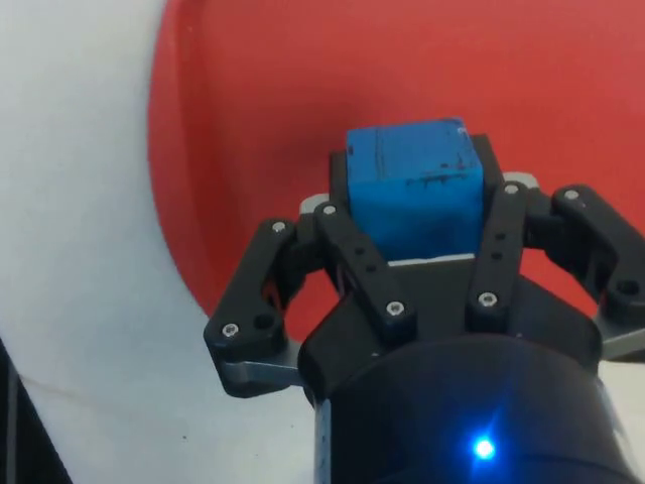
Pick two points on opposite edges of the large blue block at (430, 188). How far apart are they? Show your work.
Actual span ≈ 4.0 cm
Opposite edges: (350, 198), (482, 183)
Apparent span = √((482 − 350)² + (198 − 183)²) = 133 px
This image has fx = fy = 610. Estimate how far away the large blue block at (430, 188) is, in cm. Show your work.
Depth = focal length × actual span ÷ apparent span = 610 × 4.0 ÷ 133 = 18.3 cm
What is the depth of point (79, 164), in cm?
36.5
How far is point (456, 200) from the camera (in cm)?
19.0
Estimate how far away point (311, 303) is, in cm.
41.2
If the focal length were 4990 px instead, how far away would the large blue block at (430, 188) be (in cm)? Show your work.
Depth = focal length × actual span ÷ apparent span = 4990 × 4.0 ÷ 133 = 150.1 cm
